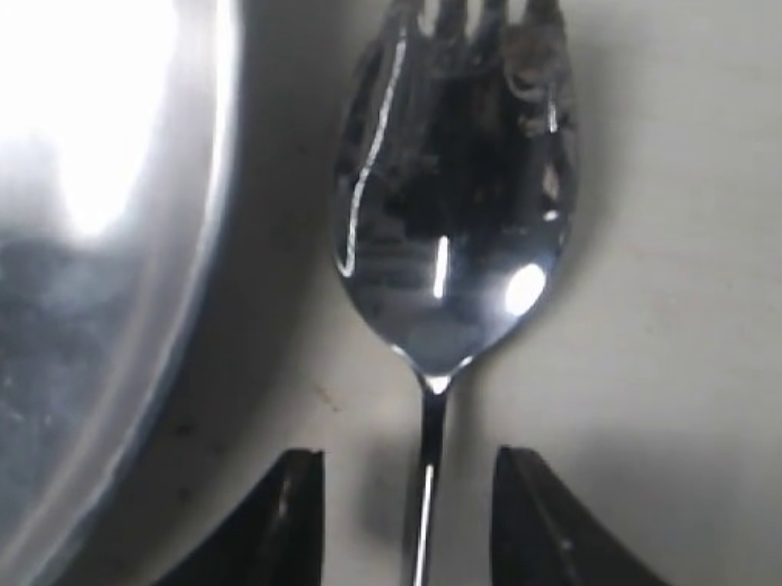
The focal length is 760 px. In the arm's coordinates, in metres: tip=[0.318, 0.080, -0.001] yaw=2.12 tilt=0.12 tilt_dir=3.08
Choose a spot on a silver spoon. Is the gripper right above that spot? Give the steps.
Silver spoon: pixel (454, 193)
Spot straight below the gripper: (406, 461)
Gap right in the image: about 0.005 m
Gap up in the image: about 0.048 m
Image right, in the arm's axes = (cos(yaw), sin(yaw)) = (cos(2.12), sin(2.12)) = (-0.522, 0.853)
Image up, in the arm's axes = (-sin(yaw), cos(yaw)) = (-0.853, -0.522)
Move = gap right * image right + gap up * image up = 0.005 * (-0.522, 0.853) + 0.048 * (-0.853, -0.522) = (-0.044, -0.021) m
Target = tip + move = (0.318, 0.080) + (-0.044, -0.021) = (0.274, 0.059) m
Length of the move = sqrt((-0.044)^2 + (-0.021)^2) = 0.049 m
Lined up (within 0.02 m)? 0.049 >= 0.02, so no
